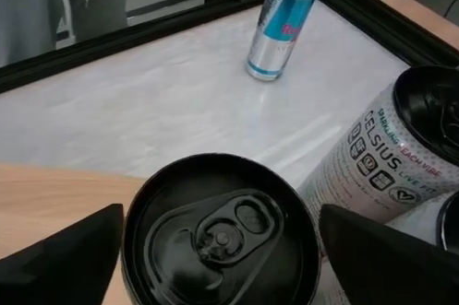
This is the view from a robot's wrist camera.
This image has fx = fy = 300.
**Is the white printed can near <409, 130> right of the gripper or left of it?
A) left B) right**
B

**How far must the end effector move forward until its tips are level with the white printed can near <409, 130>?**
1.2 cm

